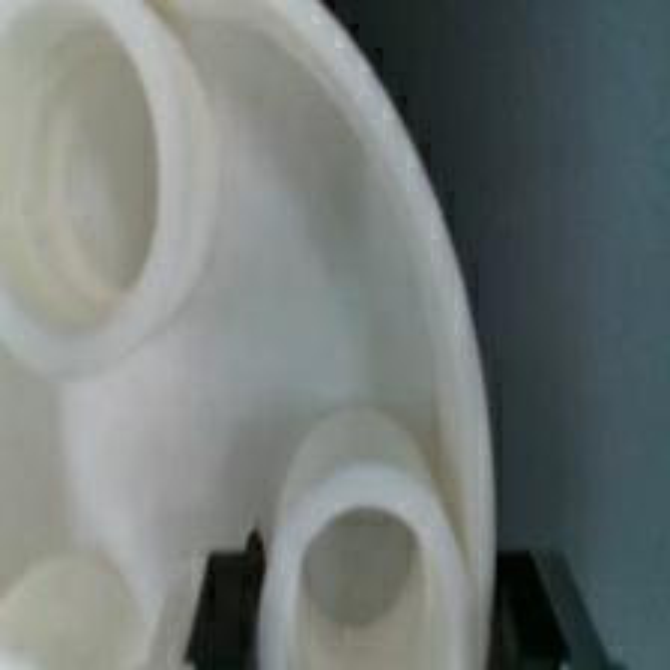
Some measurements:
The depth of the seat at 270,300 is 11 centimeters.
The estimated depth of pixel 521,333 from the camera is 11 centimeters.
When pixel 264,381 and pixel 360,486 are compared by distance to the camera, the closer is pixel 360,486.
